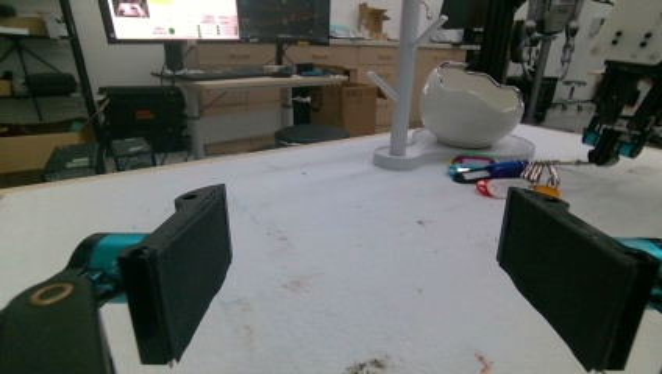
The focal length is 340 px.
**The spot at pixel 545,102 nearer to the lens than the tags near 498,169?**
nope

